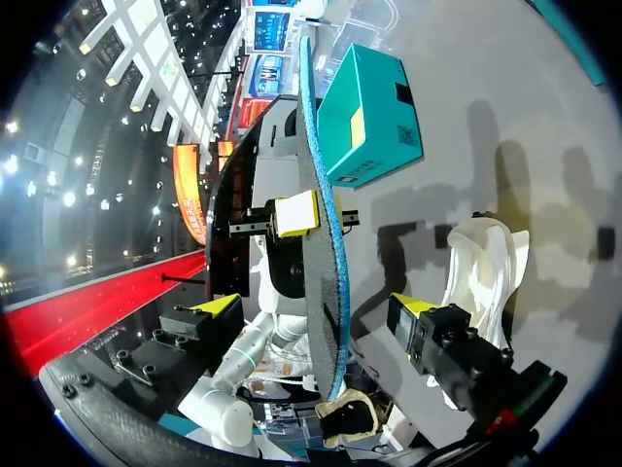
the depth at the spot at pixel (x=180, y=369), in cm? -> approximately 4.8 centimetres
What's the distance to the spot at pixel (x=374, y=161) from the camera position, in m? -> approximately 0.433 metres
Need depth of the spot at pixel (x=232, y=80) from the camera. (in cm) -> approximately 571.9 centimetres
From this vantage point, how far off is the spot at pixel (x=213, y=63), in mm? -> approximately 5098 millimetres
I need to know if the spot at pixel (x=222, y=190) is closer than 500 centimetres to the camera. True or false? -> true
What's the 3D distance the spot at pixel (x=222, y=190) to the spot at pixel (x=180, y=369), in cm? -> approximately 265.8 centimetres
